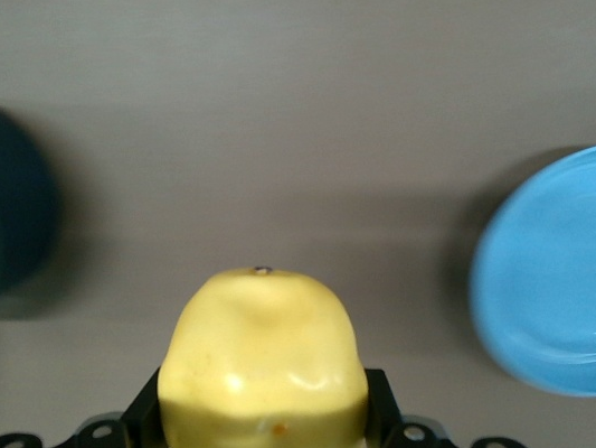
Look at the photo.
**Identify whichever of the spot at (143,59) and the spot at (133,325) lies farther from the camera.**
the spot at (133,325)

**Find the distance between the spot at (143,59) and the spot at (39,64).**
about 78 mm

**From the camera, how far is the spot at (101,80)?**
about 318 mm

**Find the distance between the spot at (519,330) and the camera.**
about 340 mm

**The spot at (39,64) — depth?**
about 317 mm

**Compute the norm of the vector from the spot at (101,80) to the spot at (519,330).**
about 374 mm

